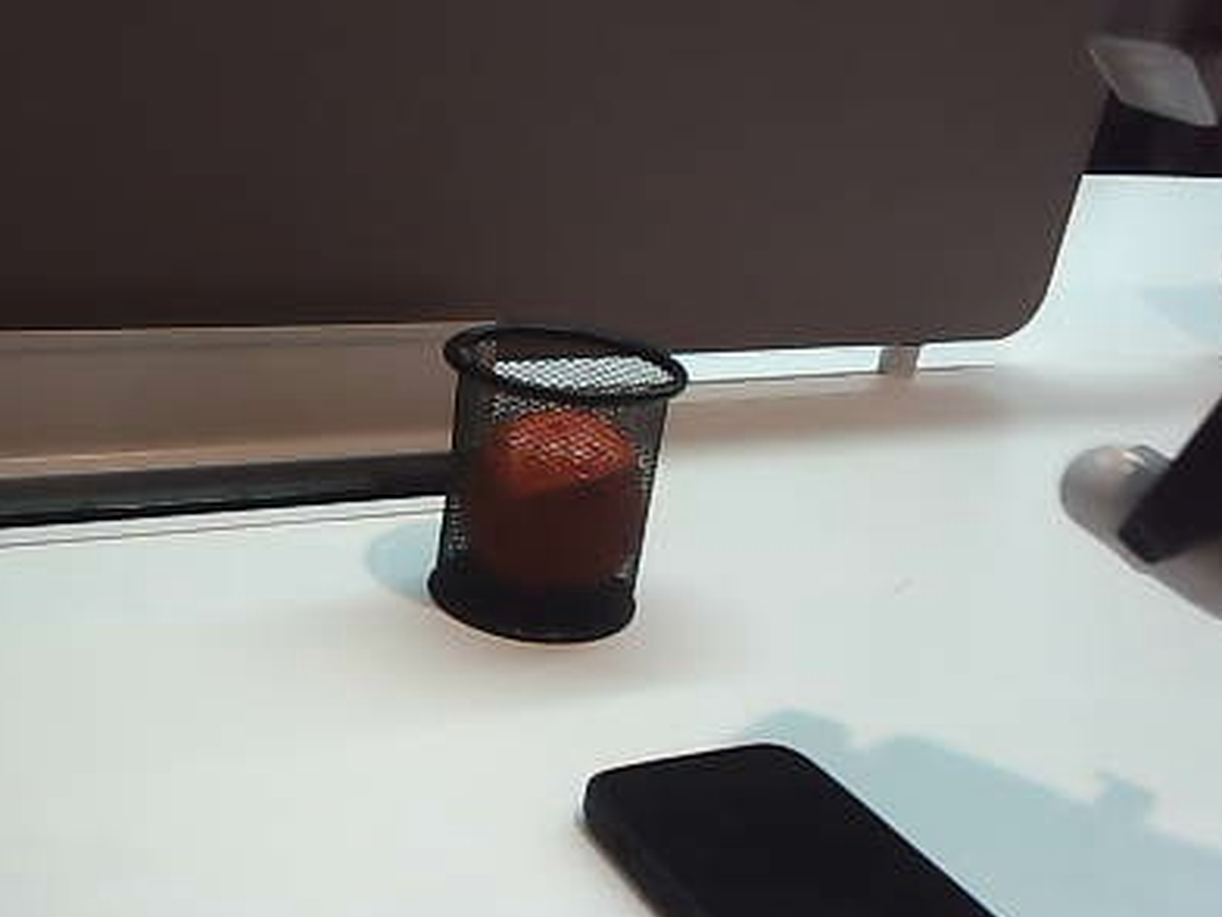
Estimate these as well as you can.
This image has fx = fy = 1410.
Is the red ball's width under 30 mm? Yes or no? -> no
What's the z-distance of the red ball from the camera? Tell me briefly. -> Somewhere near 516 mm.
